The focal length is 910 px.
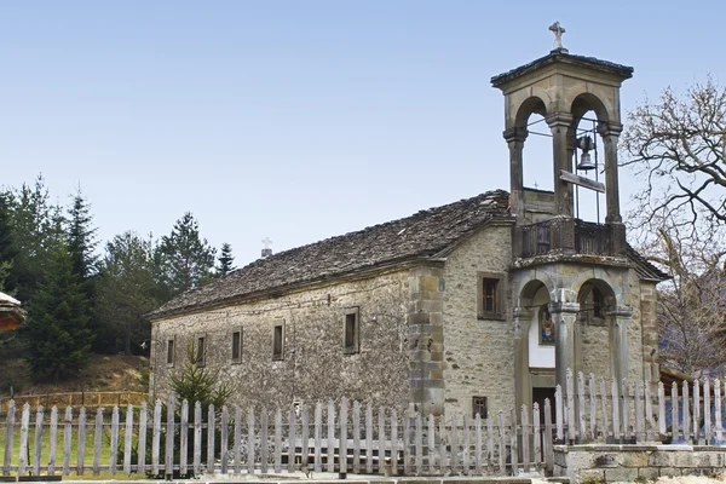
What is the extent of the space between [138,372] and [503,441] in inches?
1664

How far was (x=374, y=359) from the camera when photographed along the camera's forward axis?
22.5m

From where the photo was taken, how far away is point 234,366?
1166 inches

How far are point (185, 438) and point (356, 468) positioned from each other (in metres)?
3.08

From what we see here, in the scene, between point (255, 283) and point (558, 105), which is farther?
point (255, 283)

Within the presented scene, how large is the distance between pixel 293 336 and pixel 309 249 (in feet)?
18.9

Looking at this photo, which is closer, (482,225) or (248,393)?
(482,225)

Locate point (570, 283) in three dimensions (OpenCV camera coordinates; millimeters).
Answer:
(4648, 935, 20375)

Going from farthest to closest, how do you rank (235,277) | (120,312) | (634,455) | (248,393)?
(120,312)
(235,277)
(248,393)
(634,455)

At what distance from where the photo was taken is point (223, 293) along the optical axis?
3159cm

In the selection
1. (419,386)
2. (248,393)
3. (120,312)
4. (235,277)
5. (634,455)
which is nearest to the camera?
(634,455)

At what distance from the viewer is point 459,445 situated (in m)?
20.4

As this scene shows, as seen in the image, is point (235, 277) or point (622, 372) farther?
point (235, 277)

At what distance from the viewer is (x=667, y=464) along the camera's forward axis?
1416 centimetres

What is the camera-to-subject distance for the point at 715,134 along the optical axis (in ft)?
104

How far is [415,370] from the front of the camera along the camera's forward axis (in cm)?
2075

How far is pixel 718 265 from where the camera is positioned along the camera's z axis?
3209 centimetres

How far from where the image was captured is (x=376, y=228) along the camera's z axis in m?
28.1

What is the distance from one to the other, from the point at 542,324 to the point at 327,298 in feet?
19.4

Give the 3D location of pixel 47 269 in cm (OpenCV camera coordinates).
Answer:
(-1878, 162, 5419)

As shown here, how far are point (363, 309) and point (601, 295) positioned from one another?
6311mm

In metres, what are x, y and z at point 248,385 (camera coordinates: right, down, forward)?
(-3.59, 4.51, 28.59)

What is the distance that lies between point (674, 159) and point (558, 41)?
1328cm
